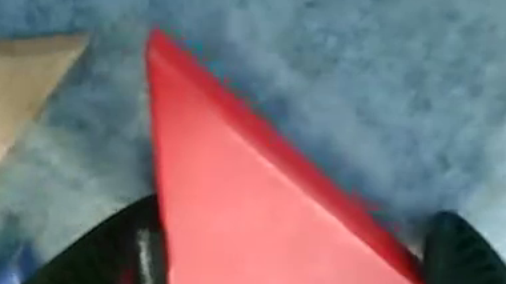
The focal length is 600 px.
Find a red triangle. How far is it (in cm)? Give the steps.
Position in the image: (284, 264)
Opposite edges: (164, 227), (366, 207)
Size in the image = √((366 - 164)² + (227 - 207)²) = 203 px
Real size ≈ 3.8 cm
Depth = focal length × real size / size in the image = 600 × 3.8 / 203 = 11.2 cm
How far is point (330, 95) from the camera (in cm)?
10.4
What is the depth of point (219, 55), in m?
0.102
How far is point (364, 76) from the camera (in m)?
0.101
